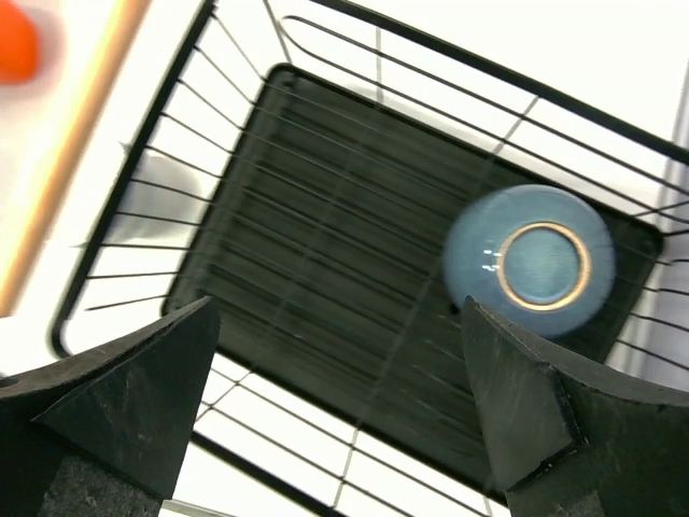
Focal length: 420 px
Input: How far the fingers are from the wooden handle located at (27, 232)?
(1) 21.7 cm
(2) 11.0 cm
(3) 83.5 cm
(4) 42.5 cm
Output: 1
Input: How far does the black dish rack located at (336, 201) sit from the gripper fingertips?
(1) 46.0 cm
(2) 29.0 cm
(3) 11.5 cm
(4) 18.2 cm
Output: 2
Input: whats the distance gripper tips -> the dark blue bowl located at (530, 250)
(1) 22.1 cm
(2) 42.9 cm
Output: 1
